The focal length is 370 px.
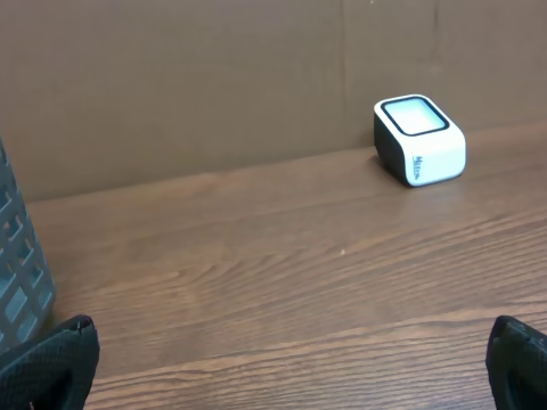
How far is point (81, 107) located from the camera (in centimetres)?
56.8

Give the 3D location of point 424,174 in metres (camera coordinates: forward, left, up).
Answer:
(0.478, -0.198, 0.040)

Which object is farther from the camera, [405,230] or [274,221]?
[274,221]

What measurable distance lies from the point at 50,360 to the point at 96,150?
59.1 cm

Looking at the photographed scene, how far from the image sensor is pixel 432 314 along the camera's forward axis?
30.2cm

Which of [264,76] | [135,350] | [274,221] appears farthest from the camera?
[264,76]

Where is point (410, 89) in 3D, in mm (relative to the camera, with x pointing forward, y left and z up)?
(587, -221, 186)

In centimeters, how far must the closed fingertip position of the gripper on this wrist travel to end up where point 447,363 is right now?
22.3

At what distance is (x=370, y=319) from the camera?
30.7 cm

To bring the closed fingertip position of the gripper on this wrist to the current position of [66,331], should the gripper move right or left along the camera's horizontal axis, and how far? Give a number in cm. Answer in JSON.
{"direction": "left", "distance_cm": 4.8}

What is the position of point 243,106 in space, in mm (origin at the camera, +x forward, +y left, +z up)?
(583, 47, 155)

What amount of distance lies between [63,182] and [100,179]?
6.2cm

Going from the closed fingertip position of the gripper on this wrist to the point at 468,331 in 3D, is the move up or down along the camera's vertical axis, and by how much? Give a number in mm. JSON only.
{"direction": "down", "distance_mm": 66}

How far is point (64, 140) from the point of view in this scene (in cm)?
59.1

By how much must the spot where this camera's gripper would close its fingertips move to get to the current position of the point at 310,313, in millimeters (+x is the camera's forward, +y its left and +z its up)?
(228, -30, -62)

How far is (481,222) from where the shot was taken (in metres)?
0.401

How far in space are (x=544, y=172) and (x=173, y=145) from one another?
540 millimetres

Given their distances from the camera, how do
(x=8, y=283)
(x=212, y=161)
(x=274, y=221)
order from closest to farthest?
(x=8, y=283) → (x=274, y=221) → (x=212, y=161)

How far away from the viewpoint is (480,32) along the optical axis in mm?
552

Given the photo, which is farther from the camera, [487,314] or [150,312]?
[150,312]

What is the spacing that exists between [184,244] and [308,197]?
17.4cm

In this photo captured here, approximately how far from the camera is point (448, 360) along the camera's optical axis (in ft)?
0.868

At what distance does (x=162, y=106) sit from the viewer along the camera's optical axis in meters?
0.575

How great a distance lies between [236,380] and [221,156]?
1.341 ft

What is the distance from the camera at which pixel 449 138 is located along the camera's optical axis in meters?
0.467

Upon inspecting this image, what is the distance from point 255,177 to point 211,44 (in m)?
0.203

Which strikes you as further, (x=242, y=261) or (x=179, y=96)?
(x=179, y=96)
